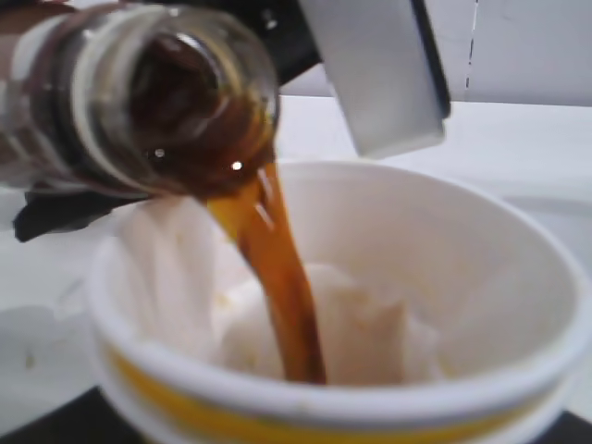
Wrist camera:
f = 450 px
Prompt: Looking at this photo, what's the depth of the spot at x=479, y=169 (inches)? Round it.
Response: The depth is 15 in.

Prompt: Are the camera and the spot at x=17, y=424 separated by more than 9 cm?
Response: Yes.

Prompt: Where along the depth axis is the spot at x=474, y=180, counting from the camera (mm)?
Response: Close to 368 mm.

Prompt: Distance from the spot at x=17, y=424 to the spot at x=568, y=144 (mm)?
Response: Roughly 458 mm.

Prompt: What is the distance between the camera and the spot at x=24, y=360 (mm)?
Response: 217 mm from the camera.

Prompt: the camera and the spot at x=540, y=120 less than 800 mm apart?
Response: Yes.

